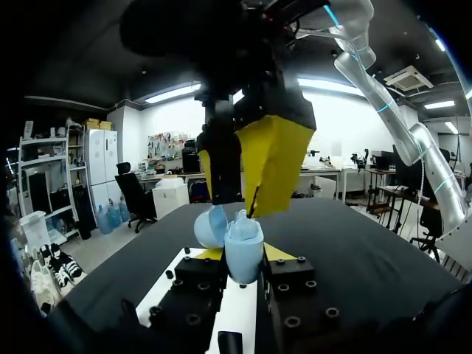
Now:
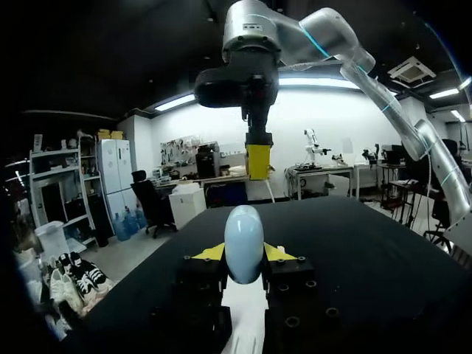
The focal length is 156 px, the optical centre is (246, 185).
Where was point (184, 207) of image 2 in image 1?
[166, 202]
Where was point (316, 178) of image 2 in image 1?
[301, 179]
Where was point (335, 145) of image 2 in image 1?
[323, 147]
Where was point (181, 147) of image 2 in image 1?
[169, 141]
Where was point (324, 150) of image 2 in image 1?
[312, 152]
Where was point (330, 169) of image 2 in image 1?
[317, 171]
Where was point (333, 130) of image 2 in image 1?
[323, 133]
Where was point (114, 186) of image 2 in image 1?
[99, 177]
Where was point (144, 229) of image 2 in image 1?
[126, 223]
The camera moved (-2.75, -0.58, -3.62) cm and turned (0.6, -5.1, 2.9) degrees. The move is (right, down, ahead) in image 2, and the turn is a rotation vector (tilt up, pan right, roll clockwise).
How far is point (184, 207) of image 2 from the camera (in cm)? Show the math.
Match in image 1: (166, 202)
Lens distortion: too large to triangulate
Depth ~ 216.1 cm
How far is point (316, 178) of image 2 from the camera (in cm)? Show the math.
Match in image 1: (301, 179)
Lens distortion: small
Without the rotation = (301, 179) rotated by (-0.6, 5.1, -2.9) degrees = (317, 177)
Parallax in x = 317 - 316 = 1 px, too small to triangulate
Depth ~ 297.7 cm
